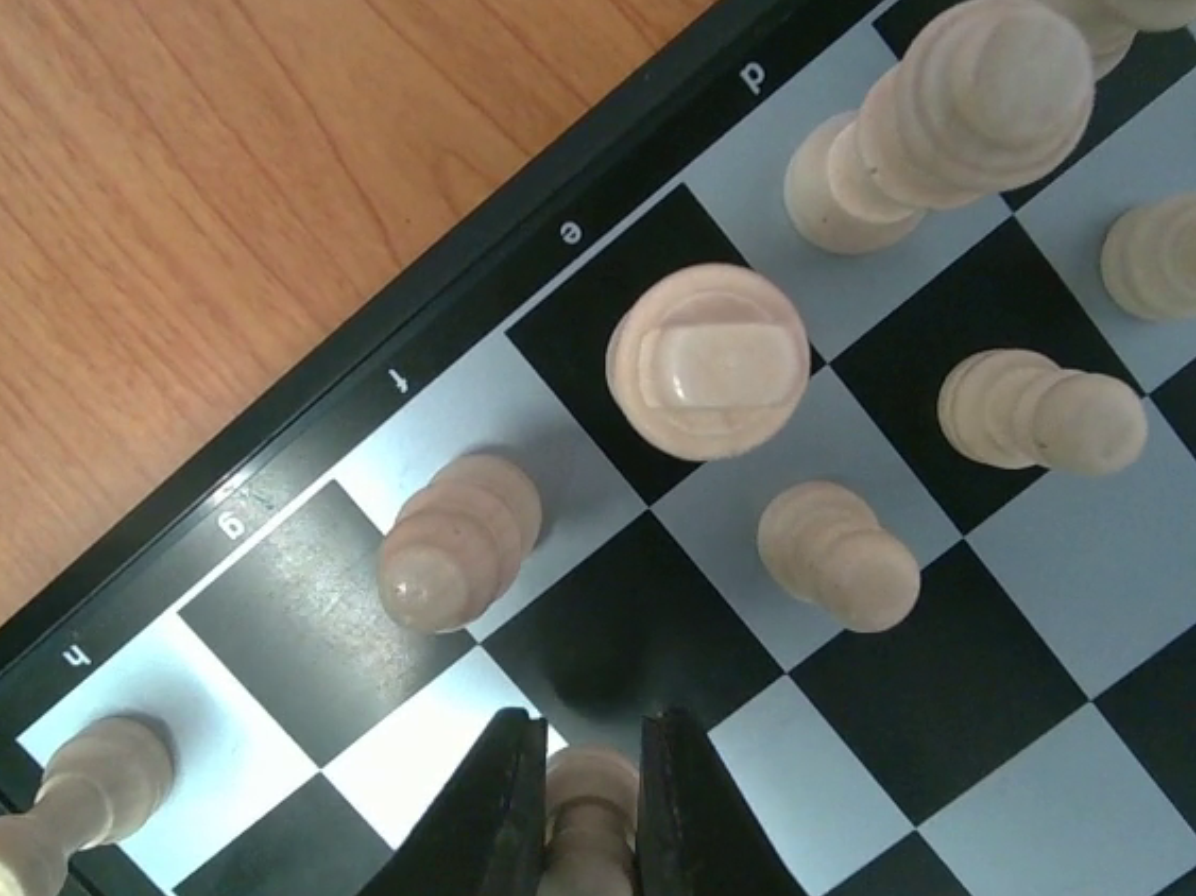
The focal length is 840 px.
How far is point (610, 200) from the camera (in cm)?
11.2
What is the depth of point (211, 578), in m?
0.120
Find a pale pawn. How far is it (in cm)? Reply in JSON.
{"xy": [1190, 251], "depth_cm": 9.8}
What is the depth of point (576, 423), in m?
0.116
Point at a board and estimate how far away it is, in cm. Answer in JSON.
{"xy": [1010, 782], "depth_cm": 12.2}
